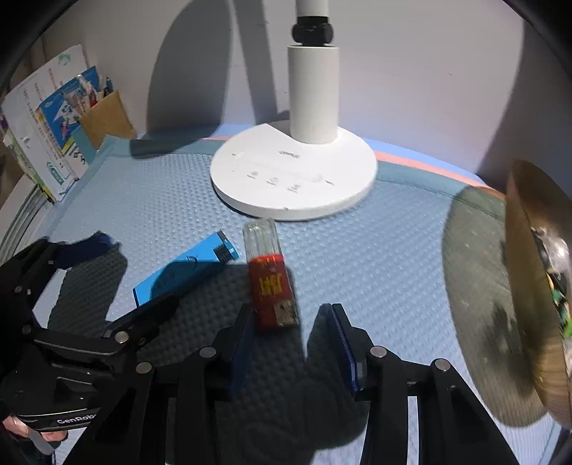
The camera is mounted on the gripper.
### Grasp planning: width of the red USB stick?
0.023 m

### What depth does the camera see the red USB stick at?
0.124 m

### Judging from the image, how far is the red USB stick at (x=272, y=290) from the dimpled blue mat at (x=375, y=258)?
0.073 m

